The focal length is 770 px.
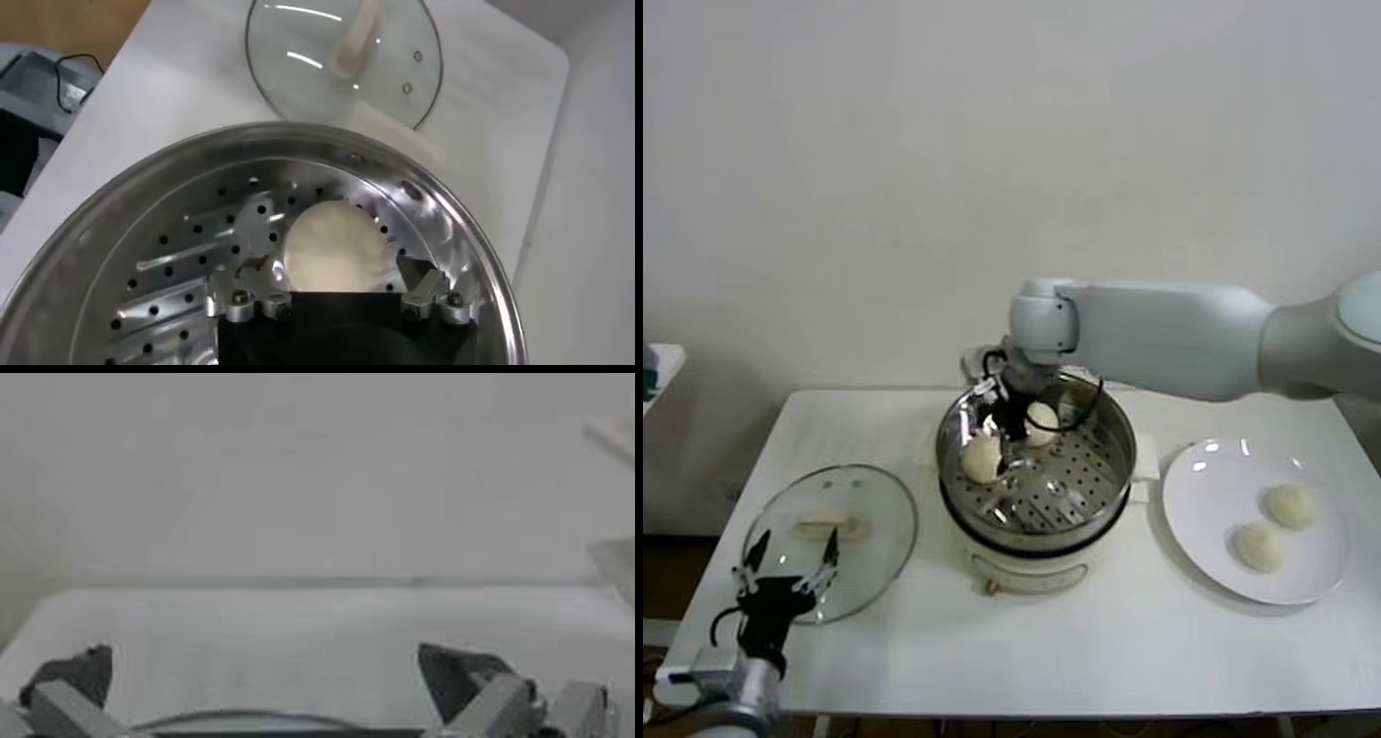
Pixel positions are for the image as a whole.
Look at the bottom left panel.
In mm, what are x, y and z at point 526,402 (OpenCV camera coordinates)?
(166, -124, 635)

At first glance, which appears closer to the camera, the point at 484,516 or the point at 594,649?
the point at 594,649

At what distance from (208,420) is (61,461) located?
13.4 centimetres

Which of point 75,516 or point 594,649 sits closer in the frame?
point 594,649

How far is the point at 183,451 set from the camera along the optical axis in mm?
643

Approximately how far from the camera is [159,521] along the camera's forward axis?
2.183 feet

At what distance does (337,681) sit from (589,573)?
0.899 feet

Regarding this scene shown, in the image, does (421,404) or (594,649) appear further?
(421,404)

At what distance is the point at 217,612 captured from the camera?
635mm

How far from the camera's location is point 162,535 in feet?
2.201

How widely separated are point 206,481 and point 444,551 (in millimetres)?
213

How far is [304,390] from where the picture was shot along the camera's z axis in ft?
2.057

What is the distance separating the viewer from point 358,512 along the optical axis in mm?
666

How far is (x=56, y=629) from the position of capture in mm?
603

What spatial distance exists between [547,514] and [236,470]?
0.860 ft

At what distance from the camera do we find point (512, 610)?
63.9cm

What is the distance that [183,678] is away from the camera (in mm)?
536

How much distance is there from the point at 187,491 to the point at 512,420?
0.900 feet

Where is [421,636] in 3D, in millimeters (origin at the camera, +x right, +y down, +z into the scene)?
(75, 58, 595)

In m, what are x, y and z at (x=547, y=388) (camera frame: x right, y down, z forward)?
(0.182, -0.134, 0.632)

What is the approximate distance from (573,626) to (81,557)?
410 millimetres

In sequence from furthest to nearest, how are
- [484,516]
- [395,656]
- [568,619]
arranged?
[484,516]
[568,619]
[395,656]

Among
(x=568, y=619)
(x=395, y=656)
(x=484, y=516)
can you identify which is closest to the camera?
(x=395, y=656)
